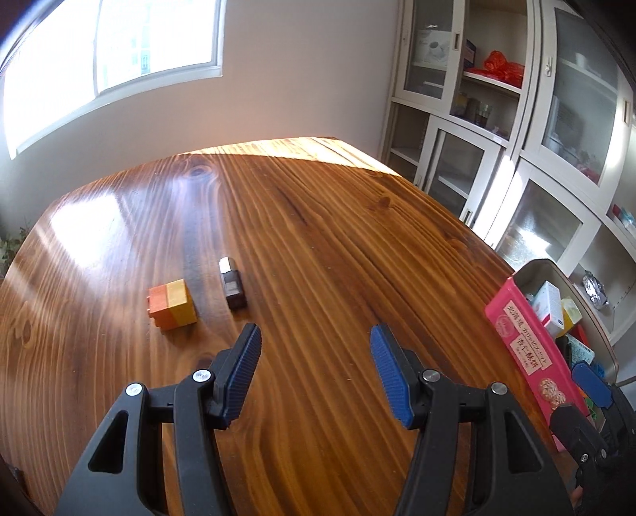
Which lies at a shorter distance from the camera: pixel (430, 228) or pixel (263, 328)?
a. pixel (263, 328) b. pixel (430, 228)
-> a
Which is at a greater distance from the camera, pixel (404, 100) or pixel (365, 297)?
a. pixel (365, 297) b. pixel (404, 100)
-> b
What's the distance from my viewpoint to pixel (247, 170)?
a. 42.9 inches b. 64.8 inches c. 28.4 inches d. 18.8 inches
-> d
depth of pixel (258, 435)
a. 10.5 inches b. 3.2 inches c. 18.8 inches d. 5.8 inches
-> d
distance camera pixel (298, 400)
a. 6.8 inches b. 14.2 inches c. 62.2 inches d. 29.8 inches
-> a
